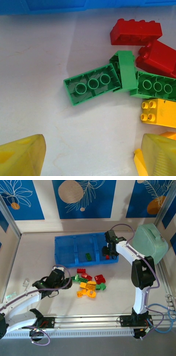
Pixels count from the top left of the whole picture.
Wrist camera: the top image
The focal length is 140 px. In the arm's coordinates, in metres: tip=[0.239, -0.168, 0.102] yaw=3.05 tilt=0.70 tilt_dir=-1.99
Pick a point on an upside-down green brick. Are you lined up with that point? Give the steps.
Upside-down green brick: at (92, 84)
Where the gripper would land if it went straight down: (74, 131)
Gap right in the picture ≈ 0.018 m
Gap up in the picture ≈ 0.055 m
Picture right, in the arm's axes = (cos(yaw), sin(yaw)) = (cos(3.05), sin(3.05)) = (-0.996, 0.091)
Picture up, in the arm's axes = (-sin(yaw), cos(yaw)) = (-0.091, -0.996)
Move = gap right × picture right + gap up × picture up = 0.018 × (-0.996, 0.091) + 0.055 × (-0.091, -0.996) = (-0.023, -0.053) m
Goal = tip + move = (0.239, -0.168) + (-0.023, -0.053) = (0.216, -0.221) m
Length of the move = √((-0.023)² + (-0.053)²) = 0.058 m
Lined up (within 0.02 m)? 0.058 ≥ 0.02, so no
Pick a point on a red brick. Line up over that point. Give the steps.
Red brick: at (136, 32)
Where the gripper would land if it went straight down: (74, 131)
Gap right in the picture ≈ 0.074 m
Gap up in the picture ≈ 0.123 m
Picture right, in the arm's axes = (cos(yaw), sin(yaw)) = (cos(3.05), sin(3.05)) = (-0.996, 0.091)
Picture up, in the arm's axes = (-sin(yaw), cos(yaw)) = (-0.091, -0.996)
Move = gap right × picture right + gap up × picture up = 0.074 × (-0.996, 0.091) + 0.123 × (-0.091, -0.996) = (-0.085, -0.116) m
Goal = tip + move = (0.239, -0.168) + (-0.085, -0.116) = (0.154, -0.284) m
Length of the move = √((-0.085)² + (-0.116)²) = 0.144 m
Lined up before the move (within 0.02 m)? 0.144 ≥ 0.02, so no
